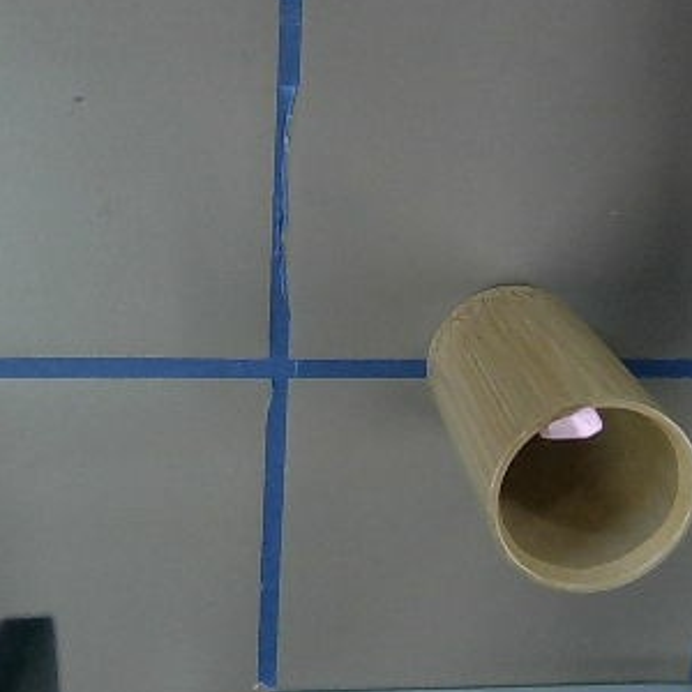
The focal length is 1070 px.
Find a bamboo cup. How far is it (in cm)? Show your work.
Location: (587, 513)
Edge pixels: (443, 324), (658, 564)
Size in pixels = sqrt((658 - 443)**2 + (564 - 324)**2) = 322 px
Real size ~ 14.2 cm
Depth = focal length * real size / size in pixels = 1070 * 14.2 / 322 = 47.2 cm
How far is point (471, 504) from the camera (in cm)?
54.7
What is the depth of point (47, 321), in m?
0.503
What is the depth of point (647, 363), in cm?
52.9
